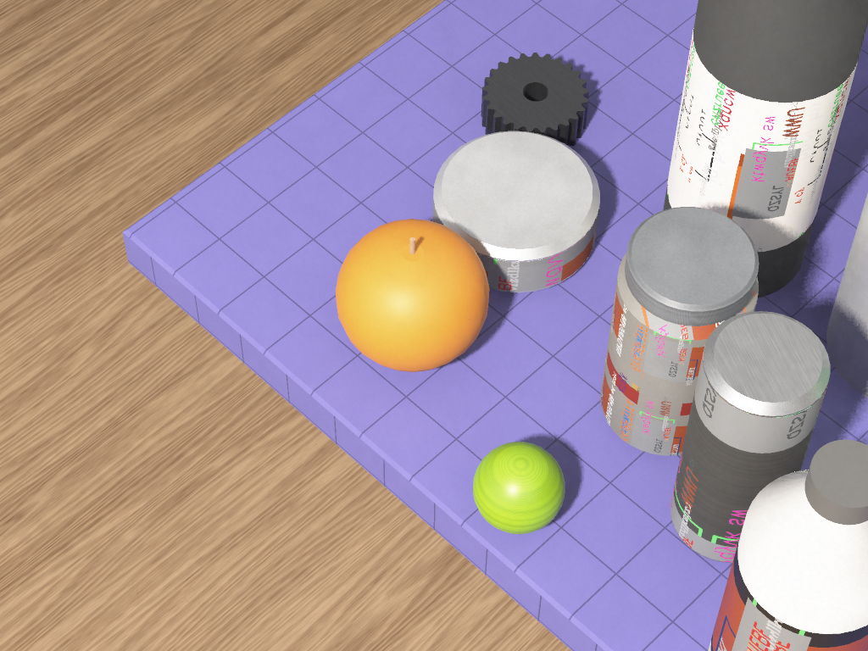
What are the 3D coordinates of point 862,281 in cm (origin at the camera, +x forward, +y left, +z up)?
(90.9, -20.0, 2.0)

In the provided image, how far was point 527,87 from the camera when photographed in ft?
3.44

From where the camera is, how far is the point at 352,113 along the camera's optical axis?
3.483ft

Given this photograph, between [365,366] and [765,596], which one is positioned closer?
[765,596]

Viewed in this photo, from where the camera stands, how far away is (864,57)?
108.9 centimetres

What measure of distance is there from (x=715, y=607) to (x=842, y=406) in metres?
0.13

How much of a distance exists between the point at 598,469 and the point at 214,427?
117.2 centimetres

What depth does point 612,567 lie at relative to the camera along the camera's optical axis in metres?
0.90

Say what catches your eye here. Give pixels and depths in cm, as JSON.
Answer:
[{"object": "jar", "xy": [671, 319], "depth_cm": 84.6}]

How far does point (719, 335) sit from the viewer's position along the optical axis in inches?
32.07

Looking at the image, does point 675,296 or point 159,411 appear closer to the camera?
point 675,296

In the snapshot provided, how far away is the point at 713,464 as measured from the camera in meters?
0.84

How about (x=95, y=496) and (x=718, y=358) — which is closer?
(x=718, y=358)

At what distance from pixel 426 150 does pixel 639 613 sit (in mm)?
293

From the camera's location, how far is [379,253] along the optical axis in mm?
922

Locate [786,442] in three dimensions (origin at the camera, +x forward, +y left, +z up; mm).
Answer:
(816, -148, -49)

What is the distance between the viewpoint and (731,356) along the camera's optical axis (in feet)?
2.65

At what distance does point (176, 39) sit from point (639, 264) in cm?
162.1
